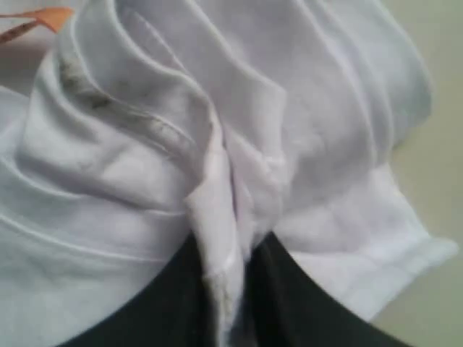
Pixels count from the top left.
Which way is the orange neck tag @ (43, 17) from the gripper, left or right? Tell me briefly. Easy: left.
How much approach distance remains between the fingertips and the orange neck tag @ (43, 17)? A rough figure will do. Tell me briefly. 45 millimeters more.
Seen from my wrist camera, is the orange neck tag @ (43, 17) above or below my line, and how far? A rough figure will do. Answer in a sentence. The orange neck tag @ (43, 17) is 74 millimeters up.
